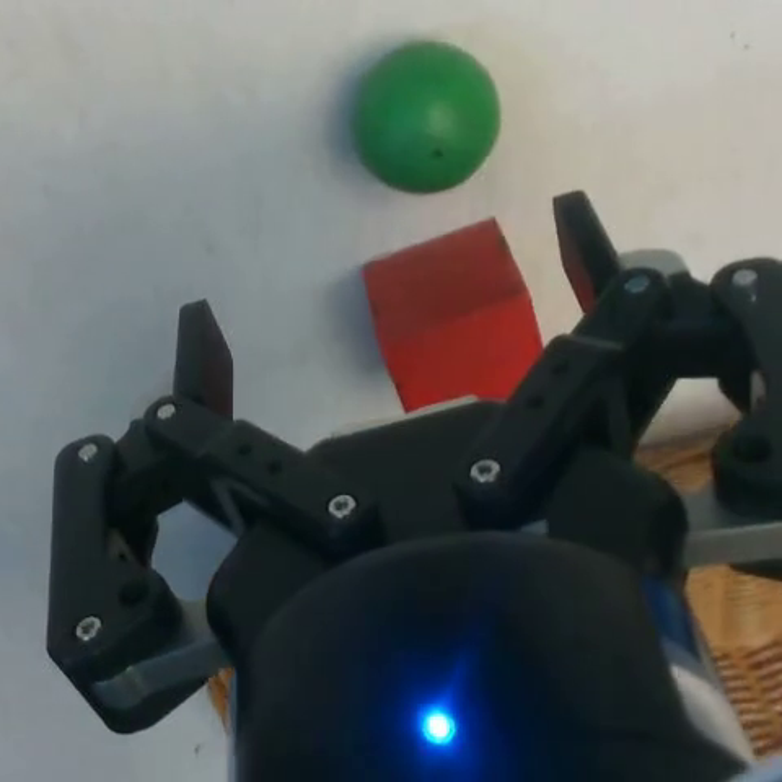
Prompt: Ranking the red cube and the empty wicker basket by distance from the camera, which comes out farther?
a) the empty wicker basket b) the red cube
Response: a

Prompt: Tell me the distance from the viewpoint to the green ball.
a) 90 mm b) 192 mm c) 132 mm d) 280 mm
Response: d

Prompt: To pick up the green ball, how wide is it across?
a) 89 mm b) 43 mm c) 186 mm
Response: b

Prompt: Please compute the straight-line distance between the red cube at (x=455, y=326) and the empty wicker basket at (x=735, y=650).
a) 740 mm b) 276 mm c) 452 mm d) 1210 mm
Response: b

